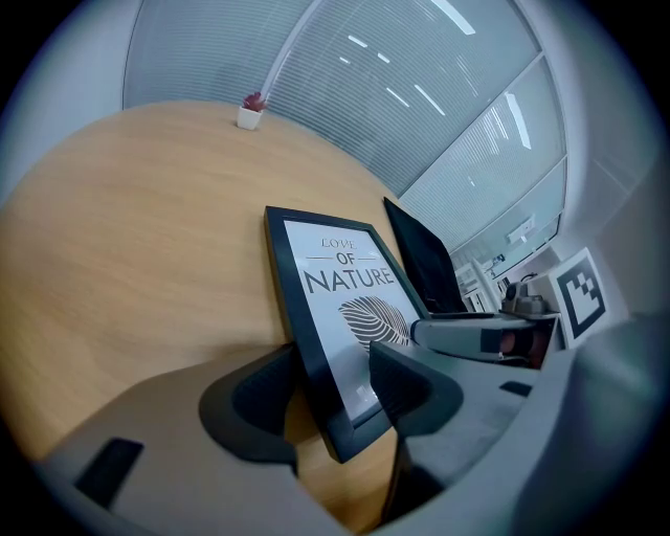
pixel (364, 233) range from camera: 204mm
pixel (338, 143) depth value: 798mm
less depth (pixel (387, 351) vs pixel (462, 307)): pixel (387, 351)
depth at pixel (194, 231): 107mm
